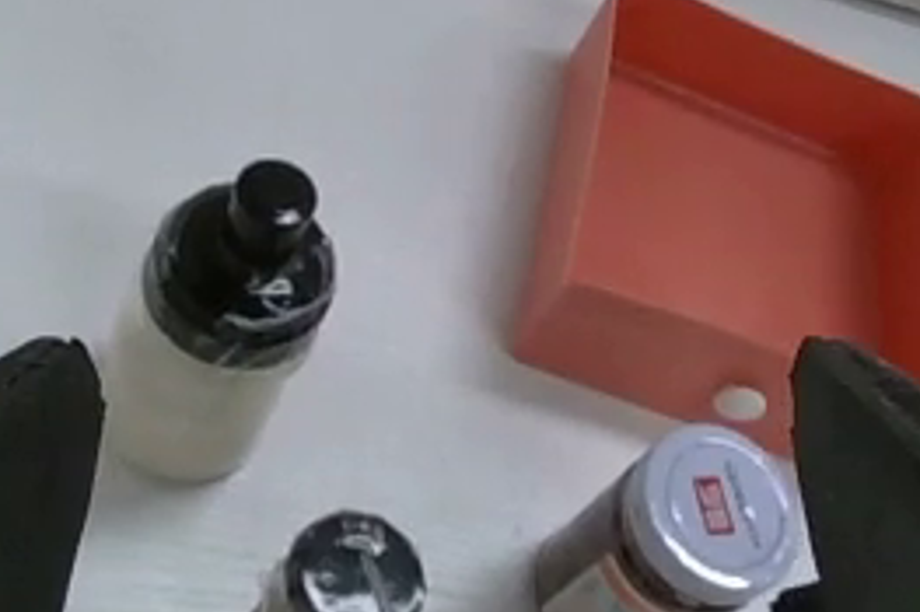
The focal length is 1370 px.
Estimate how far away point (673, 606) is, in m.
0.46
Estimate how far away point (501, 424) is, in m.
0.56
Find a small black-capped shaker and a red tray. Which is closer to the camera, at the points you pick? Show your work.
Small black-capped shaker: at (218, 326), depth ≈ 41.3 cm
Red tray: at (746, 187), depth ≈ 68.8 cm
Compare the depths: 41.3 < 68.8
Closer to the camera: small black-capped shaker
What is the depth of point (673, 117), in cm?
69.5
